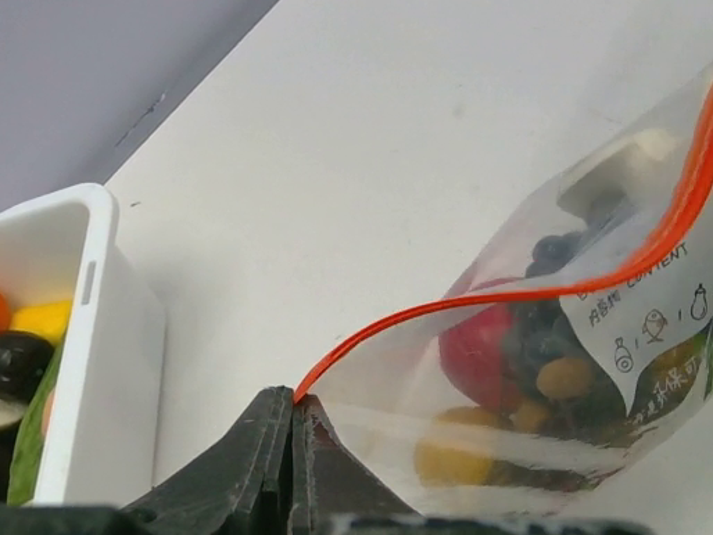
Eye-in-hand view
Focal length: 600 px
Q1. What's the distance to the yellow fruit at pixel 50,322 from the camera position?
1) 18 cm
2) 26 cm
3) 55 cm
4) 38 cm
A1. 3

